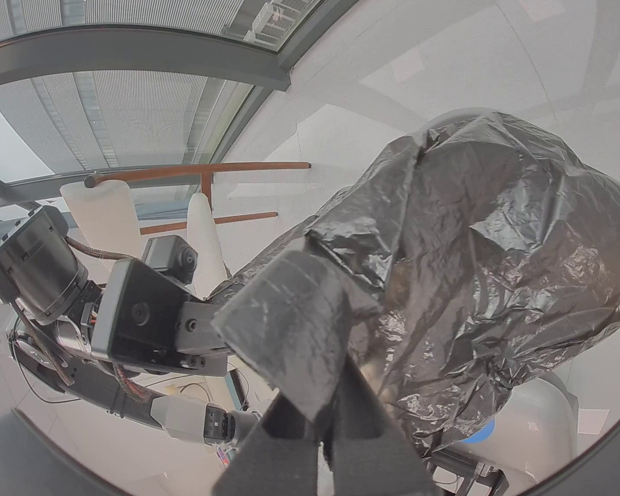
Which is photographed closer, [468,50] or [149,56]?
[468,50]

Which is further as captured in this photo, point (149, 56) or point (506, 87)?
point (149, 56)

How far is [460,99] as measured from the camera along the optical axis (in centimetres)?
36.8

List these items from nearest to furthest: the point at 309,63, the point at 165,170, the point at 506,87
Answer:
the point at 506,87 → the point at 165,170 → the point at 309,63

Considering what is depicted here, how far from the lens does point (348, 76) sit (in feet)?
1.934

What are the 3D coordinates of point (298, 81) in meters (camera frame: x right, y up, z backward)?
(-0.058, 0.674, -0.779)

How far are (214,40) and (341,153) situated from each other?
680 mm

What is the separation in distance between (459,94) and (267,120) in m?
0.893

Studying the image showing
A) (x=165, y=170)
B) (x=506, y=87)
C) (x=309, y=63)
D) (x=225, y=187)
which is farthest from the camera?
(x=225, y=187)

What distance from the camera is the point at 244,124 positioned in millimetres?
1188

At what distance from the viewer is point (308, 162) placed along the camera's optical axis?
0.818m

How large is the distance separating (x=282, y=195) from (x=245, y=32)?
70.5cm

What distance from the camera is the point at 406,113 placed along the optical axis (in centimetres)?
48.0

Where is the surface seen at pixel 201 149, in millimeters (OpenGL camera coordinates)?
(-816, 719, -1506)

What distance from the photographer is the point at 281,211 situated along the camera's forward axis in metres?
1.030

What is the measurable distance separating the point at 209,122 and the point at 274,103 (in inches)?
20.74

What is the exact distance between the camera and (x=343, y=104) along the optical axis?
2.074 ft

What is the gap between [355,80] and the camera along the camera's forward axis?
574 mm

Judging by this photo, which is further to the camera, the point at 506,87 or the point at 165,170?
the point at 165,170

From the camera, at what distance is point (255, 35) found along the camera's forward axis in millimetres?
662

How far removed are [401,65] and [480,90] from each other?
0.226 m

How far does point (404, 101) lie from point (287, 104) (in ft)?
1.866

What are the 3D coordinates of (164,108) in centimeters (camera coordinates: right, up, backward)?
(-80.1, 73.3, -97.0)
